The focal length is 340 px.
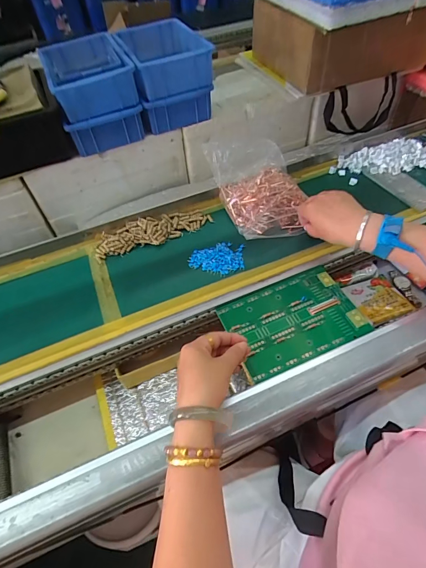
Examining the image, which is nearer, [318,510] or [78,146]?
[318,510]

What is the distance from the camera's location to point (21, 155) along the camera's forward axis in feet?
1.783

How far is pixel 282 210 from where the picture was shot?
0.557 meters

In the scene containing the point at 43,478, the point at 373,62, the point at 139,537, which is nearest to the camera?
the point at 43,478

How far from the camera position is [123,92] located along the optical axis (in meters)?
0.540

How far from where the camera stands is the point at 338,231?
46.4 cm

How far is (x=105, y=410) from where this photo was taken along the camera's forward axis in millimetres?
499

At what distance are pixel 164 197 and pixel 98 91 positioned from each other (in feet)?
0.729

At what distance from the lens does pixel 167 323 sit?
470mm

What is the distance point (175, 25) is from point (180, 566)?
31.67 inches

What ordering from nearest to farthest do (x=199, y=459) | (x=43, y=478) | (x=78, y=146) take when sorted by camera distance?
(x=199, y=459) → (x=43, y=478) → (x=78, y=146)

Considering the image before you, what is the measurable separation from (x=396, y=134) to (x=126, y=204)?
0.556 metres

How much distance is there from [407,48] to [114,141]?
571 millimetres

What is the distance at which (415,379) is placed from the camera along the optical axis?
0.540 meters

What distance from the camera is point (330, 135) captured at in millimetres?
766

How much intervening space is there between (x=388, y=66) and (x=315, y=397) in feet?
2.159

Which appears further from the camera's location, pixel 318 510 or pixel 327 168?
pixel 327 168

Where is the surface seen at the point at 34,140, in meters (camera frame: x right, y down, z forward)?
(-0.282, -0.227, 0.532)

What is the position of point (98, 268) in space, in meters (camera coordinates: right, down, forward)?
(-0.180, -0.024, 0.528)

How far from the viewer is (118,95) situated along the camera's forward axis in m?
0.540

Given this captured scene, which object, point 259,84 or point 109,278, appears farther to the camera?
point 259,84

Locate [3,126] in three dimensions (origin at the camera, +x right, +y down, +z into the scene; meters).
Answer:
(-0.309, -0.232, 0.496)

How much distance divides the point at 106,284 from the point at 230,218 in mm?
234
